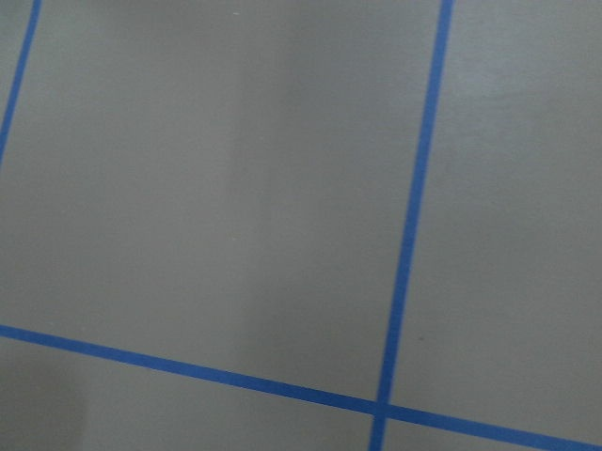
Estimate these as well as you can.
Give the depth of the point at (351, 237) relative to the camera. Answer in a sentence. Answer: It's 13.7 inches away.
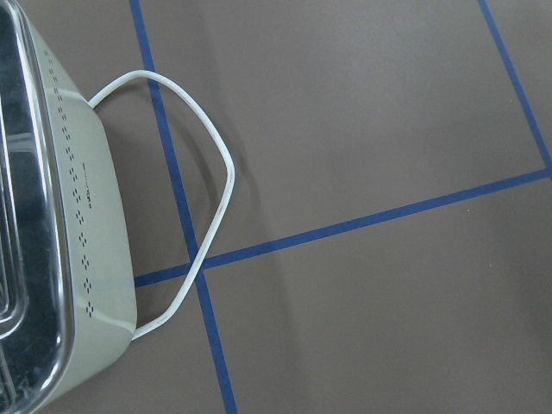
Give the depth of the point at (482, 259) relative to the camera. Answer in a sentence. Answer: It's 16.5 inches away.
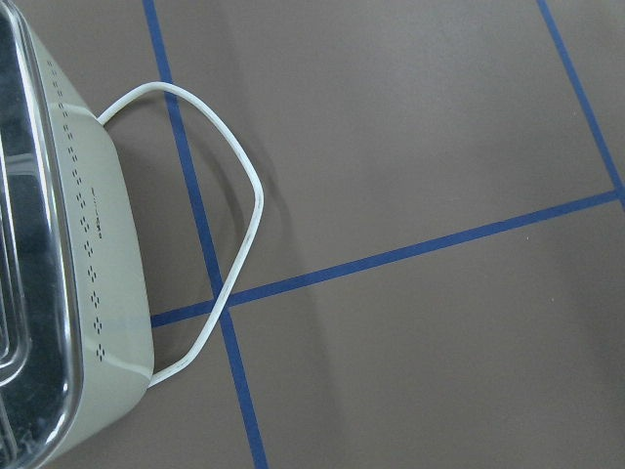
Give the depth of the point at (38, 175) relative to the camera. Answer in a sentence. Answer: It's 8.3 inches away.
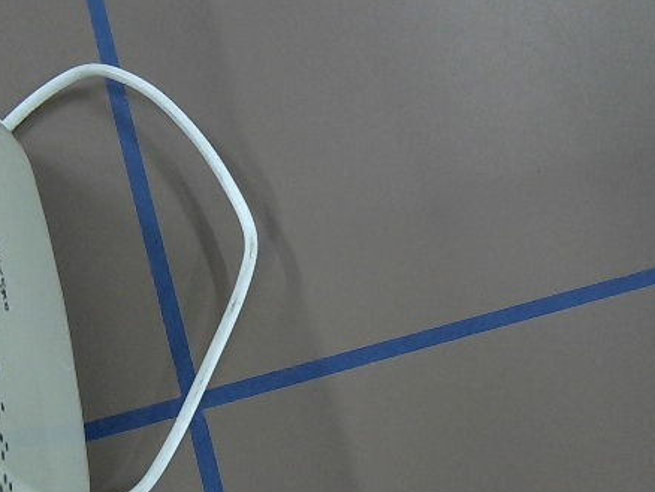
Give the depth of the point at (307, 269) relative to the camera. Answer in a sentence. Answer: It's 16.1 inches away.
